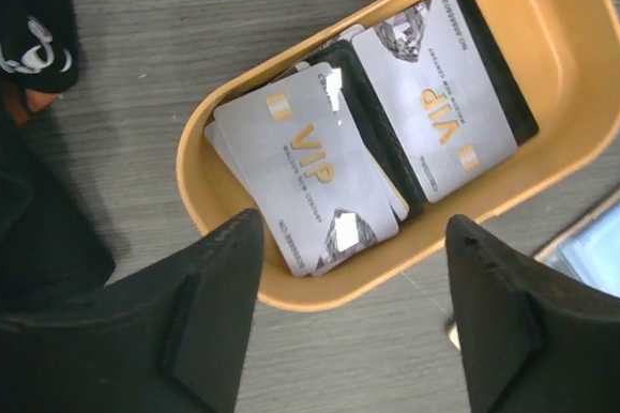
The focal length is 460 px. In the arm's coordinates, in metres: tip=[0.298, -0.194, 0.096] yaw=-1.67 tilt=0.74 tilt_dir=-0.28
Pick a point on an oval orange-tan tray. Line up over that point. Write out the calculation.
Oval orange-tan tray: at (592, 44)
Spot straight below the gripper: (332, 186)
Offset right in the image ≈ 0.114 m
Offset up in the image ≈ 0.064 m
Image right, in the arm's axes = (cos(yaw), sin(yaw)) = (cos(-1.67), sin(-1.67)) = (-0.099, -0.995)
Image up, in the arm's axes = (-sin(yaw), cos(yaw)) = (0.995, -0.099)
Move = offset right × image right + offset up × image up = 0.114 × (-0.099, -0.995) + 0.064 × (0.995, -0.099) = (0.052, -0.120) m
Goal = tip + move = (0.298, -0.194) + (0.052, -0.120) = (0.350, -0.314) m
Distance to move = √(0.052² + (-0.120)²) = 0.131 m
Lined up to begin with (within 0.02 m)? 0.131 ≥ 0.02, so no
